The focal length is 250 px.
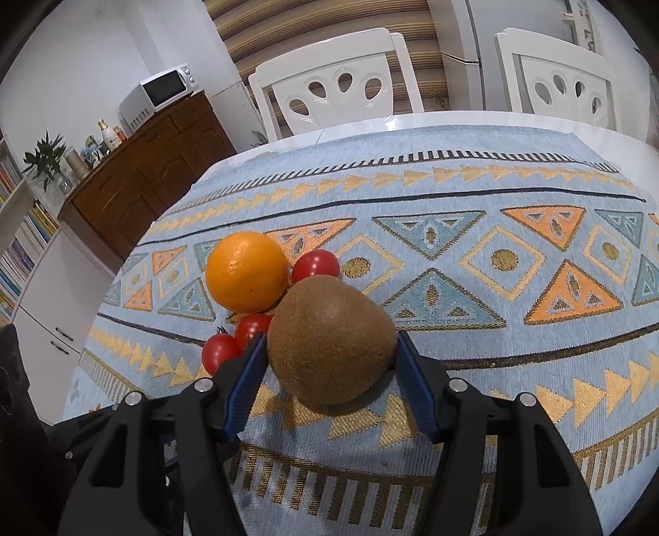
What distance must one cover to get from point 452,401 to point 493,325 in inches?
2.76

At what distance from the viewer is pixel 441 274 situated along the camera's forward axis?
5.74 inches

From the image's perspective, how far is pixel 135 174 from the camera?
89.9 centimetres

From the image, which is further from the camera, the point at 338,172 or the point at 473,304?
the point at 338,172

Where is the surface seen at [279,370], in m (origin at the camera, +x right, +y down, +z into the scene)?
(-0.022, 0.043, 0.104)

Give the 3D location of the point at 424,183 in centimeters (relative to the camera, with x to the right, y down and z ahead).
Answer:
(7.9, -7.5, 19.6)

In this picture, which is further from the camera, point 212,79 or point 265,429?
point 212,79

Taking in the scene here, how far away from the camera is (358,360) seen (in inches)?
3.72

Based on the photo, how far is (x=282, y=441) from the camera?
0.377 ft

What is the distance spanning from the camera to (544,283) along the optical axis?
0.115 m

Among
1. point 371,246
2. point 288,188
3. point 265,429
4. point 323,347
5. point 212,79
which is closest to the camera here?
point 323,347

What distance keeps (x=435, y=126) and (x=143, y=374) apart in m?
0.443

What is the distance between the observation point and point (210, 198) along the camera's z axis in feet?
1.059

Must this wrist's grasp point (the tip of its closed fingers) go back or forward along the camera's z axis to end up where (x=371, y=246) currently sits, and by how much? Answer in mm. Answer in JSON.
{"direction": "forward", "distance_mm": 47}

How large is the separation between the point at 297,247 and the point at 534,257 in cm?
17.5

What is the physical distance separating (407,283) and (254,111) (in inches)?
73.42

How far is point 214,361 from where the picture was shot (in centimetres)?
13.4

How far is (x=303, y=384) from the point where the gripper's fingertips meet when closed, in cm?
3.3

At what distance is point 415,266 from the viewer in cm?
15.5

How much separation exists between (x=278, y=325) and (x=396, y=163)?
199mm

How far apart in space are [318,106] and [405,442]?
1.967 feet

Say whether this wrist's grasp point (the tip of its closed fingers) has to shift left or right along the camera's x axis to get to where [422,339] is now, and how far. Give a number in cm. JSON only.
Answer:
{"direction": "right", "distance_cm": 4.8}

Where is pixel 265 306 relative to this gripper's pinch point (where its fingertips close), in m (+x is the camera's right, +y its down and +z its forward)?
(-0.044, -0.014, 0.033)

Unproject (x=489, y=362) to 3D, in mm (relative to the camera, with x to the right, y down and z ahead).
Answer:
(82, 46, 106)

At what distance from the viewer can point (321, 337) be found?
9.4 centimetres

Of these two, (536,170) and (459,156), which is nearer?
(536,170)

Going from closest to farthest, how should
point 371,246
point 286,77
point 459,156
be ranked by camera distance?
point 371,246 < point 459,156 < point 286,77
